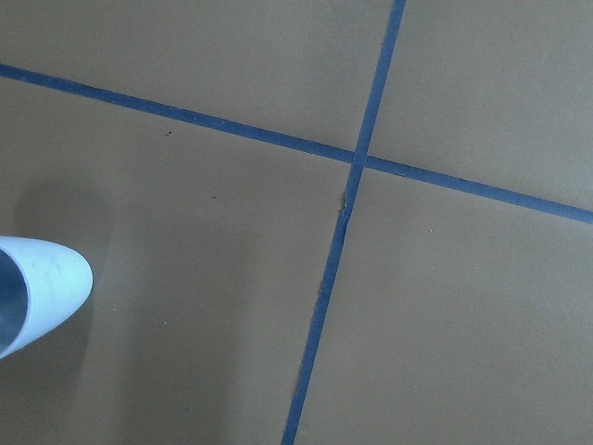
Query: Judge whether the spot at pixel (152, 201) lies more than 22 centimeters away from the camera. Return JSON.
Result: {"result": true}
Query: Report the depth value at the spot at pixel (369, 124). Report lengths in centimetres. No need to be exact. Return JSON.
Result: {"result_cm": 36}
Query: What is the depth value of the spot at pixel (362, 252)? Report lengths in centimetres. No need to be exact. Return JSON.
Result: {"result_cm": 36}
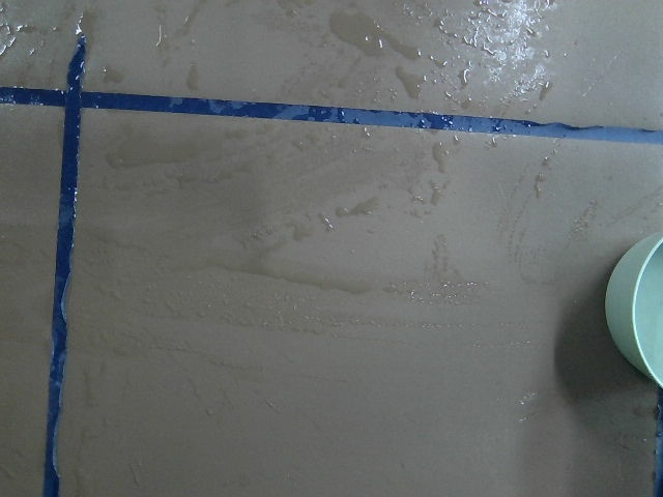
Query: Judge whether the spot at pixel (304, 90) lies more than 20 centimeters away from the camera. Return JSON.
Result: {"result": true}
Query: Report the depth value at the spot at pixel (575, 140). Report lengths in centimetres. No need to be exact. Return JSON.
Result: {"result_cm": 32}
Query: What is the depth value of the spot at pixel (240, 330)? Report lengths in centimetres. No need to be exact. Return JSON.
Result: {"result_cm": 31}
